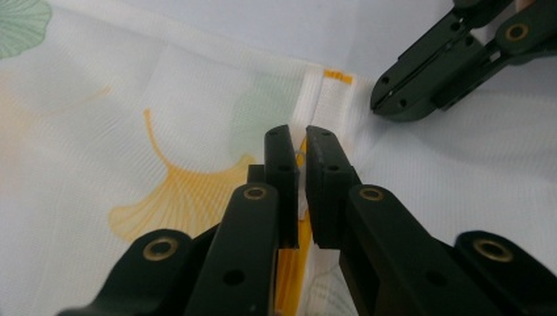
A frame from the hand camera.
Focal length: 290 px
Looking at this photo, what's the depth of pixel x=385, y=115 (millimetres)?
116 millimetres
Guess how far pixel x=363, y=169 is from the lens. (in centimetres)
12 centimetres
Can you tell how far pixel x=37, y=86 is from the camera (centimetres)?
12 centimetres
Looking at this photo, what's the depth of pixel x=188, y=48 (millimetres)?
129 millimetres
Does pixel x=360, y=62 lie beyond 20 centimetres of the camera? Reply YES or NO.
NO
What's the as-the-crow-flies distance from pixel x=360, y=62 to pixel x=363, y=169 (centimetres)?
5 centimetres
